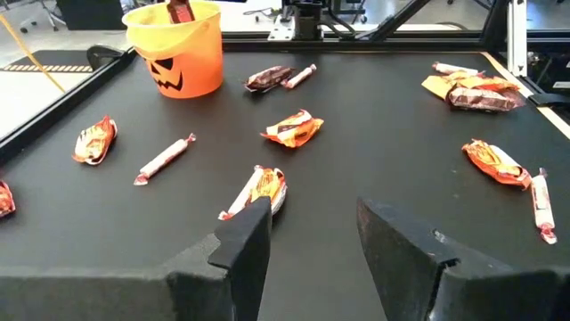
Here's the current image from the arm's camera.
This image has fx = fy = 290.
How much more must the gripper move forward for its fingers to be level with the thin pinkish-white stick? 9 inches
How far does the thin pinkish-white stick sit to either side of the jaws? 6 inches left
